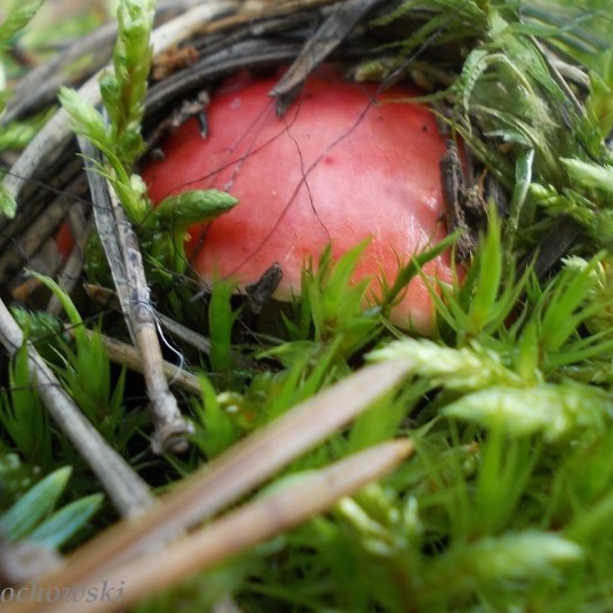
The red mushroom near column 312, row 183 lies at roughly 13 cm from the camera.
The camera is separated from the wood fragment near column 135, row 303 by 13 cm.
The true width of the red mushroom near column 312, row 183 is 3 cm.
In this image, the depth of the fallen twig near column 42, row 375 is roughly 12 cm.
